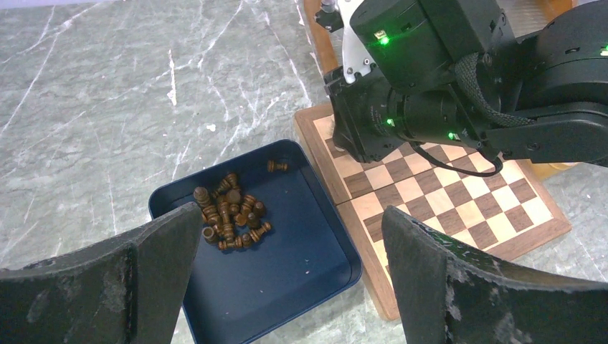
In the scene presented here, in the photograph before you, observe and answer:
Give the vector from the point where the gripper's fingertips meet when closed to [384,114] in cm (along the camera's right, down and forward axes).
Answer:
(7.4, -6.7, 10.7)

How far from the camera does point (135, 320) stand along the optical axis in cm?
9.1

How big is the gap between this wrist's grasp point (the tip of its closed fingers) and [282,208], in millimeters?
252

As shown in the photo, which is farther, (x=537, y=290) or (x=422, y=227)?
(x=422, y=227)

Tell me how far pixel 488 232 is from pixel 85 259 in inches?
17.05

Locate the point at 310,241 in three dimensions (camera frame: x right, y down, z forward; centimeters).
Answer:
(1.0, 8.5, 38.6)

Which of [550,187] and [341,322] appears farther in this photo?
[550,187]

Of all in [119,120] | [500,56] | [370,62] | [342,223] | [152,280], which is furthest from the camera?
[119,120]

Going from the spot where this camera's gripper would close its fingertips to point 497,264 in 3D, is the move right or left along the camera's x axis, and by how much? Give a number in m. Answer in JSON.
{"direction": "right", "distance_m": 0.056}

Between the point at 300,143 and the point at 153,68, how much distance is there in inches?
9.91

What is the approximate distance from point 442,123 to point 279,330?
27.9cm

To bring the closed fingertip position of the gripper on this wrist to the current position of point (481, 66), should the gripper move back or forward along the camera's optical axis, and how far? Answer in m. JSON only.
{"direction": "forward", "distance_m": 0.020}

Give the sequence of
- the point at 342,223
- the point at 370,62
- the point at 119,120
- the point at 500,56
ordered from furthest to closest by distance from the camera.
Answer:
the point at 119,120, the point at 342,223, the point at 370,62, the point at 500,56

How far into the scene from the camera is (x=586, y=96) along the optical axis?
5.79 inches

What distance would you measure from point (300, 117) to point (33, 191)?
1.141 feet

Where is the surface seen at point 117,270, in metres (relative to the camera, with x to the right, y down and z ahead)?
(-0.050, 0.026, 0.082)

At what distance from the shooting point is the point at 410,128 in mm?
241

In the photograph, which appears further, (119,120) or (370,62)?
(119,120)

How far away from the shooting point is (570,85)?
0.487 ft

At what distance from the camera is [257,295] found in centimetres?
35.7

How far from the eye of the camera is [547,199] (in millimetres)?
421

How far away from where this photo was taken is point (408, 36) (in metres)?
0.179

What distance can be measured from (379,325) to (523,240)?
0.217 m

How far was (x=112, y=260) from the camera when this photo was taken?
0.266ft

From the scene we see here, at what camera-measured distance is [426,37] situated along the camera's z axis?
17.8cm

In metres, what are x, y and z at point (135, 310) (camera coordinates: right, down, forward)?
(-0.050, 0.041, 0.091)

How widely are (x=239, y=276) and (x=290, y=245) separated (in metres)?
0.070
